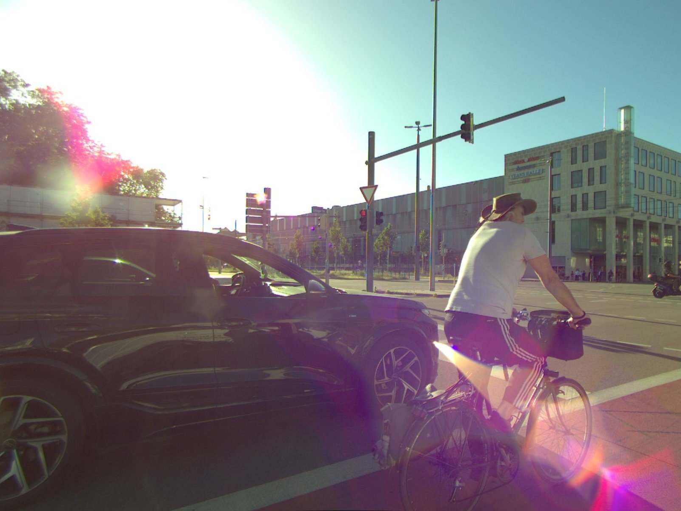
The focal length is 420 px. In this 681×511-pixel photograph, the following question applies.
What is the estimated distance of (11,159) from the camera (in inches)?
1993

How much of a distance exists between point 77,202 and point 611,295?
2951 cm

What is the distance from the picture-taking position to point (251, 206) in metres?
33.0

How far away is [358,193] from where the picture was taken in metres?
16.5

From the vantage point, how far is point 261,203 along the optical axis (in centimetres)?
3298

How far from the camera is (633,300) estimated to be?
1611cm

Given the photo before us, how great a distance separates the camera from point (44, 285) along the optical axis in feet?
8.90

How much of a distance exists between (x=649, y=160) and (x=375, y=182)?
231 feet

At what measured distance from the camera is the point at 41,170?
47.1 m

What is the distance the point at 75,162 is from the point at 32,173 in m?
7.63

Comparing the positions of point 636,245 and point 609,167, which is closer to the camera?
point 609,167

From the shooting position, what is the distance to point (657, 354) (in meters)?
6.58

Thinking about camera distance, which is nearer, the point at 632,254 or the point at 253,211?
the point at 253,211

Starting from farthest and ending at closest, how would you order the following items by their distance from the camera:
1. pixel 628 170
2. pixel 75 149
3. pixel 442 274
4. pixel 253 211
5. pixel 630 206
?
pixel 630 206 → pixel 628 170 → pixel 75 149 → pixel 253 211 → pixel 442 274

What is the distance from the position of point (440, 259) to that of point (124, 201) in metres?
49.0

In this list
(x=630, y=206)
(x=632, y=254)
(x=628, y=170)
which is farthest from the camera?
(x=632, y=254)

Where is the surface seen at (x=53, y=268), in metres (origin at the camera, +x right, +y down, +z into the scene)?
(-1.86, 0.08, 2.77)

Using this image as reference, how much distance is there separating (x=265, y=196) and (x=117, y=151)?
4263 cm

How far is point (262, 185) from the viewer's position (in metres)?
33.5

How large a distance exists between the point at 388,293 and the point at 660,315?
433 inches

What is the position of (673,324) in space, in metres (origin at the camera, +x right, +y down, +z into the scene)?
(7.97, 1.57, 9.82)

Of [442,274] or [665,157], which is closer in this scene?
[442,274]

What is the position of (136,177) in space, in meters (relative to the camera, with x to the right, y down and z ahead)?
(-31.46, -11.49, 65.45)
